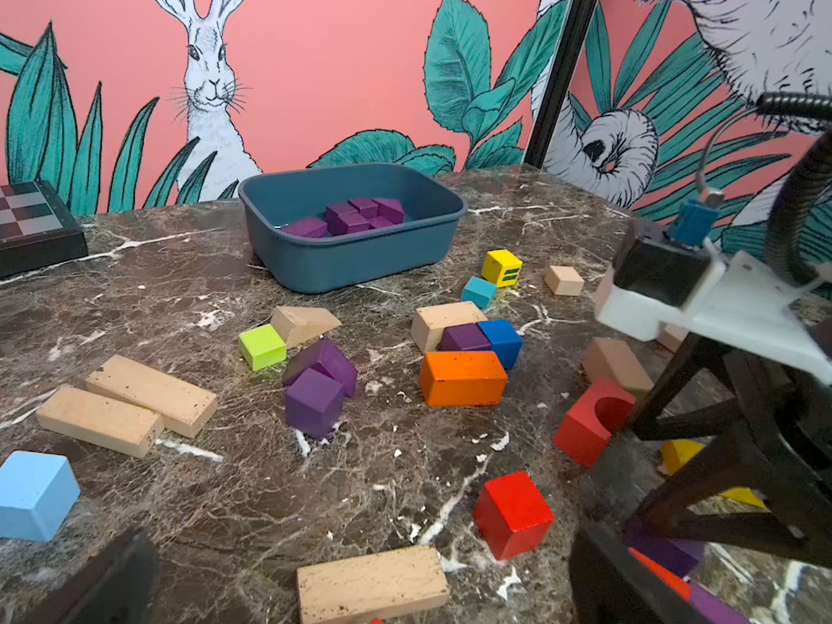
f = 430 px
> In a depth image where larger numbers mean farther from the camera, which would have the larger value, the wooden block at x=389, y=583 or the teal cube at x=478, y=291?
the teal cube
> Starting at the camera, which would the arm touch after the shorter straight move, the wooden block at x=389, y=583 or the yellow cube at x=503, y=264?
the wooden block
> From the wrist camera's view, if the gripper slides left, is it moving toward or away from the teal cube at x=478, y=291?
away from
